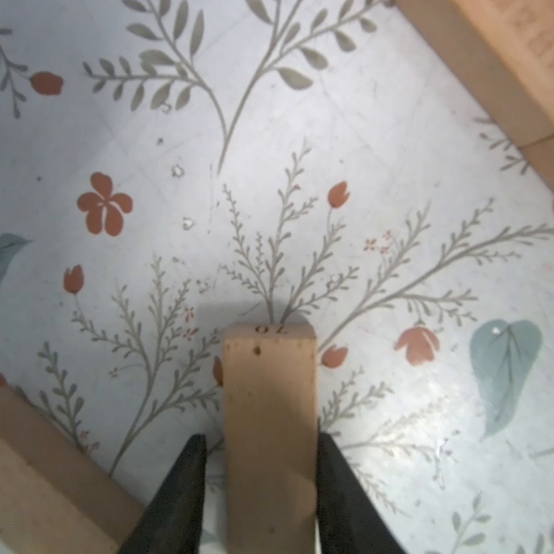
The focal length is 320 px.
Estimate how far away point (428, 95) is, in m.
0.084
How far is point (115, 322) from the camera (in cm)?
9.6
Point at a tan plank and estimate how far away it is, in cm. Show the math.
Location: (268, 353)
Edges: (226, 440), (317, 438)
Size in pixels = sqrt((317 - 226)**2 + (440 - 438)**2) = 91 px
True size ~ 2.3 cm
Depth = focal length * true size / size in pixels = 320 * 2.3 / 91 = 8.1 cm
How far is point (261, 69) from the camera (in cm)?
8.6
